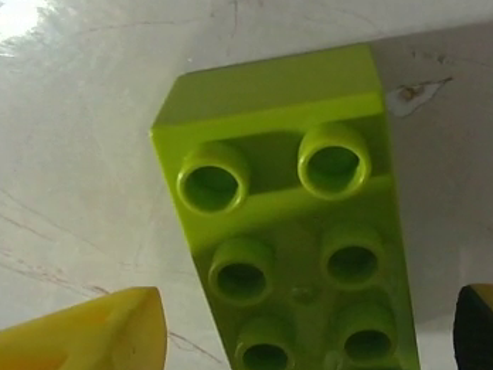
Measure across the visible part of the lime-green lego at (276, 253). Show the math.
True span ~ 3.0 cm
Endpoints: (198, 266), (399, 233)
Span in pixels = sqrt((399 - 198)**2 + (266 - 233)**2) = 204 px
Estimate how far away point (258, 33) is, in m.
0.087
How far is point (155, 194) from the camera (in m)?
0.100
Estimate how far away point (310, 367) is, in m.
0.091
